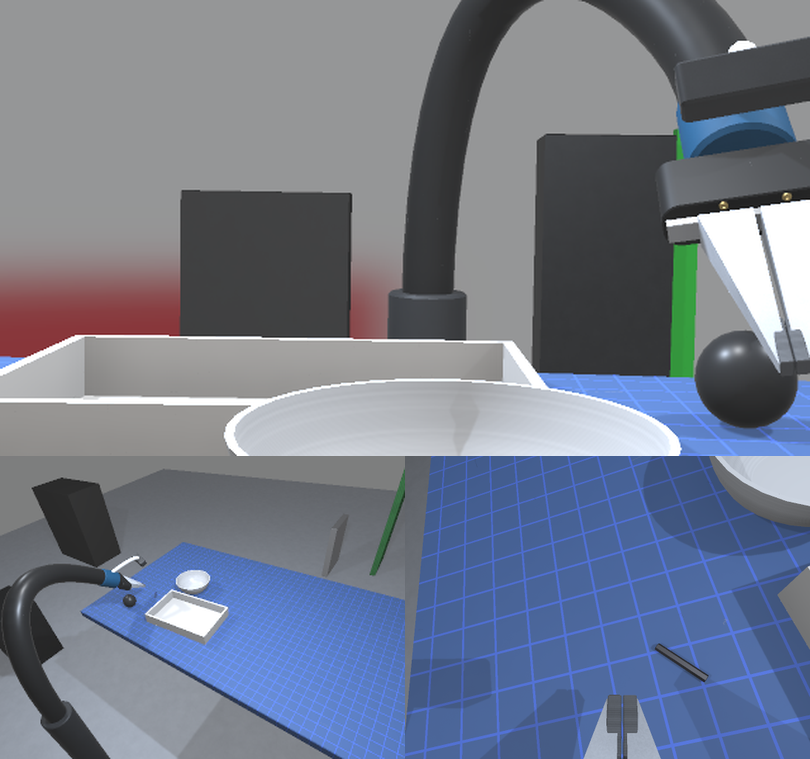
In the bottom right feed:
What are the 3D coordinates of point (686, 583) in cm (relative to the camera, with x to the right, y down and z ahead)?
(6.1, -1.9, 18.8)

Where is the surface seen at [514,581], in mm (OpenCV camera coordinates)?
(-83, -23, 225)

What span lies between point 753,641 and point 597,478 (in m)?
0.203

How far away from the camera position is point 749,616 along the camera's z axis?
0.554 ft

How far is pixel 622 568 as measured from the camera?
0.672 feet

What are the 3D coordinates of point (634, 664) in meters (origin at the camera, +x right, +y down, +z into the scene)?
(0.020, 0.041, 0.176)

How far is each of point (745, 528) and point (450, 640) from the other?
0.263 meters

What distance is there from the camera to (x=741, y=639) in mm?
165

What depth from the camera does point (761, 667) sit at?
0.156 m

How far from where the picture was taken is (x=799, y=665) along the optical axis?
15.2cm

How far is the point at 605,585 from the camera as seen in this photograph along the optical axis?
0.203 m

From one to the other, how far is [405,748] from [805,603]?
0.983 feet

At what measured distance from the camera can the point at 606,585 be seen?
20.3 cm

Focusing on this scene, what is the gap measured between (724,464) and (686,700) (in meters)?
0.151

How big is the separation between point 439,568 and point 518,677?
146 millimetres

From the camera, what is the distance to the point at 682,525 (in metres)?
0.206

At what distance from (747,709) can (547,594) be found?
16.9cm

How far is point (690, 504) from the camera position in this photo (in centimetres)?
21.2
